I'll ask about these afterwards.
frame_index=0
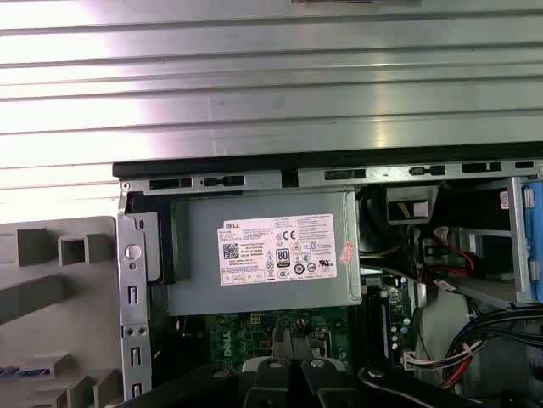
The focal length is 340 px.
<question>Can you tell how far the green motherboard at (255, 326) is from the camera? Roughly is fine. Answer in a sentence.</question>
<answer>The distance between the lens and the green motherboard at (255, 326) is 14 inches.</answer>
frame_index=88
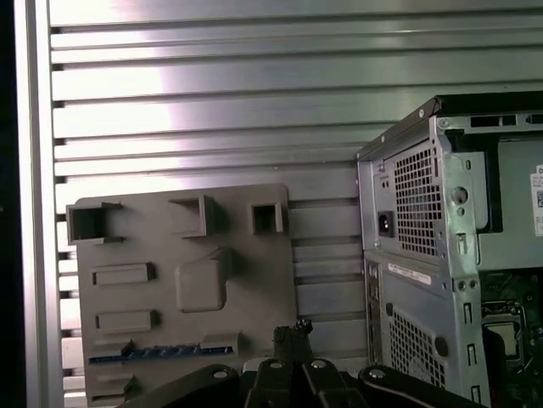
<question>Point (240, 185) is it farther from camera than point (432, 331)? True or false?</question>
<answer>True</answer>
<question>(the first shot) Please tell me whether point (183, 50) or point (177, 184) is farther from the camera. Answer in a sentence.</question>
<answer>Out of point (183, 50) and point (177, 184), the one further from the camera is point (183, 50).</answer>
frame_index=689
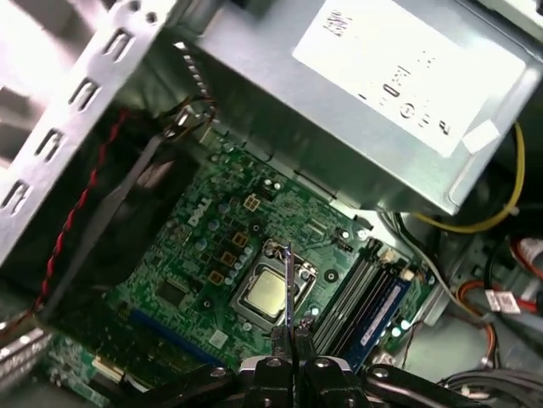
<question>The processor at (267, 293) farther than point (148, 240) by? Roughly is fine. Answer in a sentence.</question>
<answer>How much farther the processor at (267, 293) is than point (148, 240) from the camera: 2 inches.</answer>
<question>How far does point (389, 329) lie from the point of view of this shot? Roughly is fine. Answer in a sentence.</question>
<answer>Point (389, 329) has a depth from the camera of 11 inches.</answer>
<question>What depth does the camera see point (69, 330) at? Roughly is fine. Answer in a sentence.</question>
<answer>Relative to the camera, point (69, 330) sits at a depth of 8 inches.</answer>
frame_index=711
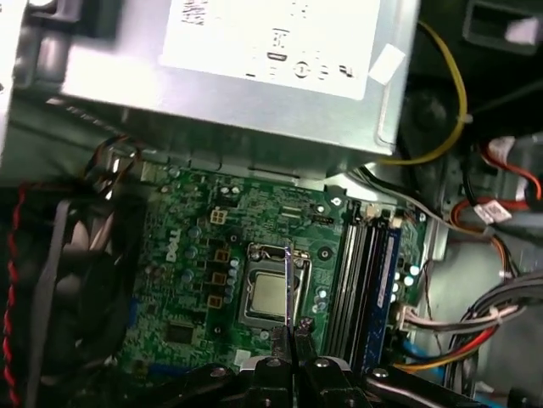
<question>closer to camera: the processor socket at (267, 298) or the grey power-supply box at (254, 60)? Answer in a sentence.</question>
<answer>Of the processor socket at (267, 298) and the grey power-supply box at (254, 60), the one in front from the camera's view is the grey power-supply box.</answer>
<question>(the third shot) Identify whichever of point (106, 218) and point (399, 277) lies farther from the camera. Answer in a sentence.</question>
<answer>From the camera's viewpoint, the farther of point (106, 218) and point (399, 277) is point (399, 277).</answer>
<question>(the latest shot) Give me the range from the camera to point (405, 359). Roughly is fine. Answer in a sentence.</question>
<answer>The estimated depth of point (405, 359) from the camera is 10 inches.</answer>
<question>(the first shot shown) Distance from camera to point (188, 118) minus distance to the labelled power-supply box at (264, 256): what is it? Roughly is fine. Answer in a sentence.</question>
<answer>Behind the labelled power-supply box at (264, 256), at a greater camera distance, sits point (188, 118), by 6 inches.</answer>
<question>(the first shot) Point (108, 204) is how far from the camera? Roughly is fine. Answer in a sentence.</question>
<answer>The distance from the camera to point (108, 204) is 15 inches.</answer>
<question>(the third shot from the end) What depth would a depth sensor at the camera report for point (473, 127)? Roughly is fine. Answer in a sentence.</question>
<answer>Along the camera's viewing axis, point (473, 127) is 7 inches out.</answer>
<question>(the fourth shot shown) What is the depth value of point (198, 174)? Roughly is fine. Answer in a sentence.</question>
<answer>Point (198, 174) is at a depth of 11 inches.</answer>
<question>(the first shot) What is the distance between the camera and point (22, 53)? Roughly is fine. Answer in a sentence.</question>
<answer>Point (22, 53) lies at roughly 15 inches from the camera.</answer>
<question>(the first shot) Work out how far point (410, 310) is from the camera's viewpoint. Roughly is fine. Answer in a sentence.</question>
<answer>Judging by eye, point (410, 310) is 14 inches from the camera.</answer>
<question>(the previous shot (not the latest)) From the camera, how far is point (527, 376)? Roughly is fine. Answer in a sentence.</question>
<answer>Relative to the camera, point (527, 376) sits at a depth of 9 inches.</answer>
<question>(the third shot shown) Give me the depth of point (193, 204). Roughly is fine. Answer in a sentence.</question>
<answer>The distance from the camera to point (193, 204) comes out to 11 inches.</answer>
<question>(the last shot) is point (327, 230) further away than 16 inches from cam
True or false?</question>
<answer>False</answer>
